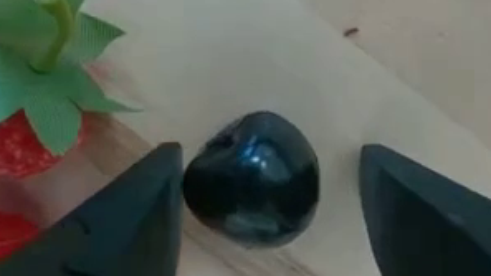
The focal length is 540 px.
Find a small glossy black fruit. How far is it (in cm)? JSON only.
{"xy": [252, 180], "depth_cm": 9.5}
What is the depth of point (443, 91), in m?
0.106
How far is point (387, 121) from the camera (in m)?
0.109
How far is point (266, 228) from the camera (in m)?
0.097
